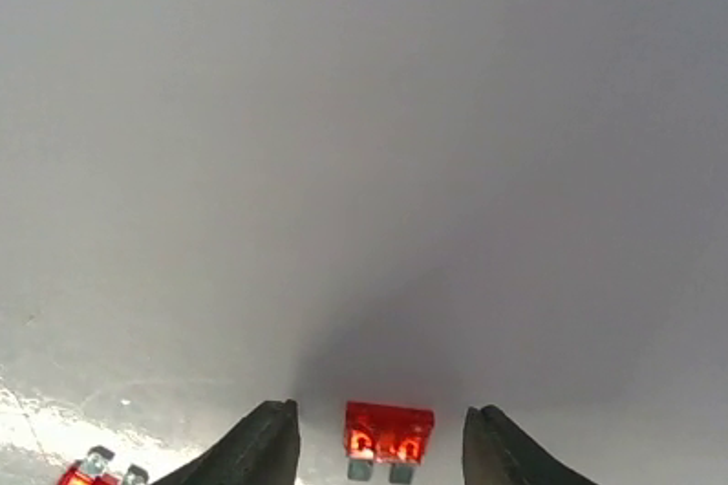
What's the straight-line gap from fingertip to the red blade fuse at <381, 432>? Right now, the red blade fuse at <381, 432> is 1.0 centimeters from the gripper tips.
